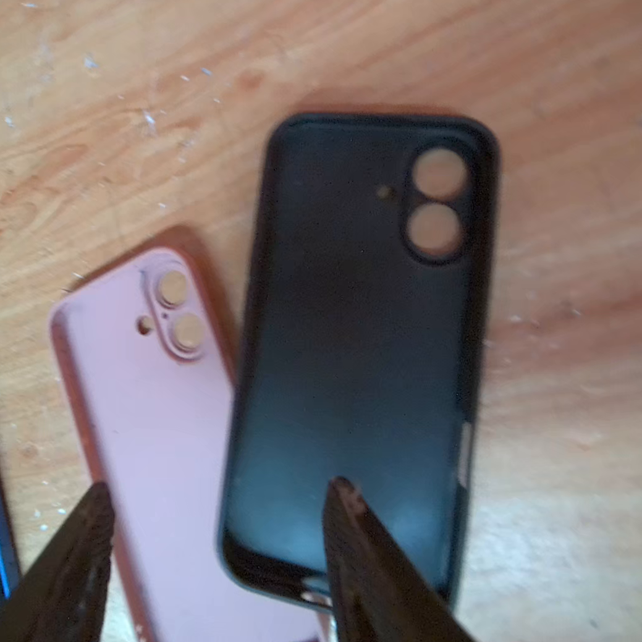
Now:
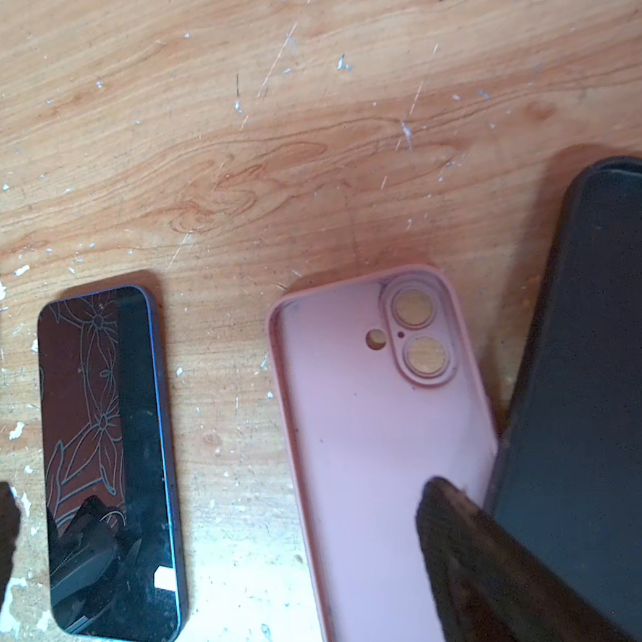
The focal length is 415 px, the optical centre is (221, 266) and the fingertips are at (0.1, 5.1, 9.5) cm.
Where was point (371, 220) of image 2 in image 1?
[131, 211]
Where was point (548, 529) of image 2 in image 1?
[290, 470]
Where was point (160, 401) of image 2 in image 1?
out of view
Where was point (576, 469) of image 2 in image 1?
[305, 411]
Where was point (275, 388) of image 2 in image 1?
[63, 391]
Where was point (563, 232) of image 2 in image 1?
[266, 193]
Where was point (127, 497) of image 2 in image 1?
out of view
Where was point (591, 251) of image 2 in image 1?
[293, 206]
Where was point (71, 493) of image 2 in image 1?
out of view
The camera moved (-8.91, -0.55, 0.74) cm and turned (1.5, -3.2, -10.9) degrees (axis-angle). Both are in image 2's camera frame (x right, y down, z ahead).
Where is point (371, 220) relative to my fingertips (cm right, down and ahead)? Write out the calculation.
Match in image 1: (131, 211)
Lens distortion: small
Without the rotation = (131, 211) rotated by (-1.5, 3.2, 10.9) degrees = (166, 209)
Shift in x = 166 - 371 = -205 px
Pixels from centre = 166 - 221 = -55 px
Depth = (focal length · move right - pixels from centre · move ahead) / shift = (415 · (-8.91) - (-55) · 0.74) / (-205) = (-3697.65 - (-40.7)) / (-205) = -3656.95 / (-205) = 17.8 cm
Right of the camera ≈ 6.4 cm
Down from the camera ≈ -1.8 cm
From the fingertips = (right, down, depth) - fingertips = (6.4, -1.8, 17.8) - (0.1, 5.1, 9.5) = (6.3, -6.9, 8.3) cm
Is that point where the fingertips would close? no
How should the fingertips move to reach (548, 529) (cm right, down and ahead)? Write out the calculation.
Match in image 1: (290, 470)
Lens distortion: small
Without the rotation = (290, 470) rotated by (-1.5, 3.2, 10.9) degrees = (273, 497)
Shift in x = 273 - 548 = -275 px
Pixels from centre = 273 - 221 = 52 px
Depth = (focal length · move right - pixels from centre · move ahead) / shift = (415 · (-8.91) - 52 · 0.74) / (-275) = (-3697.65 - 38.48) / (-275) = -3736.13 / (-275) = 13.6 cm
Right of the camera ≈ 10.7 cm
Down from the camera ≈ 8.1 cm
From the fingertips = (right, down, depth) - fingertips = (10.7, 8.1, 13.6) - (0.1, 5.1, 9.5) = (10.6, 3.0, 4.1) cm
Is that point where the fingertips would close? no
